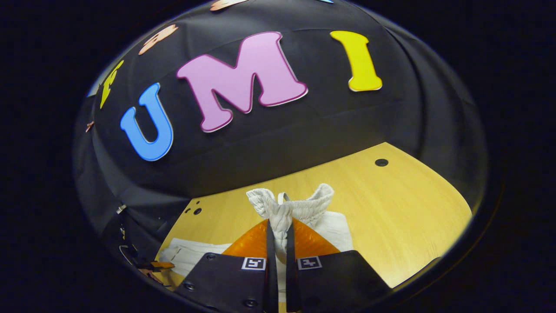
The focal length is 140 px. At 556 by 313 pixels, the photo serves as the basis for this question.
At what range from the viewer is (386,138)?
494 millimetres
